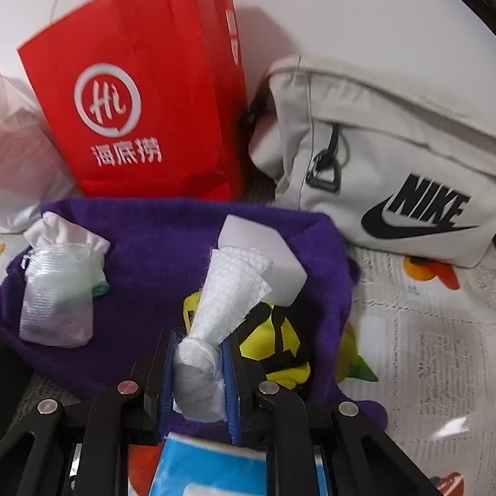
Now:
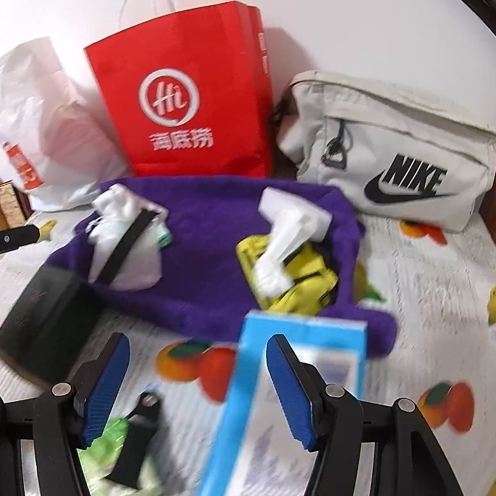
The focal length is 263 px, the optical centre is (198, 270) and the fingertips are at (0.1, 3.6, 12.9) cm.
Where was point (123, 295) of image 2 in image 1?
[48, 358]
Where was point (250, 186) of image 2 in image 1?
[210, 212]
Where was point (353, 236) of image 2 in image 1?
[342, 296]
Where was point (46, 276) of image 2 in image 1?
out of view
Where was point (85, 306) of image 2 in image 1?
[15, 366]
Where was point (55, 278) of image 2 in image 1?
out of view
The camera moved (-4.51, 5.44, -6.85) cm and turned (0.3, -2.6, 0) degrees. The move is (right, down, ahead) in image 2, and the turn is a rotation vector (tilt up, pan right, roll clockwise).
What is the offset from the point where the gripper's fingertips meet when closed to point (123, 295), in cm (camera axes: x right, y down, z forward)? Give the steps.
In image 1: (48, 358)
Lens distortion: too large to triangulate
Estimated depth: about 24.9 cm
Right of the camera: about -7.4 cm
Down from the camera: about 2.5 cm
From the fingertips = (right, down, depth) - fingertips = (-7.4, 2.5, 24.9) - (0.1, 3.6, 12.9) = (-7.5, -1.1, 12.0) cm
Would closing now pinch that exact spot? no
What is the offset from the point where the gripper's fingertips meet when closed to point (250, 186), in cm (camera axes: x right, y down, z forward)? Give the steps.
In image 1: (210, 212)
Lens distortion: too large to triangulate
Estimated depth: about 33.5 cm
Right of the camera: about 7.0 cm
Down from the camera: about -11.2 cm
From the fingertips = (right, down, depth) - fingertips = (7.0, -11.2, 33.5) - (0.1, 3.6, 12.9) = (6.9, -14.8, 20.6) cm
Would closing now pinch that exact spot? no
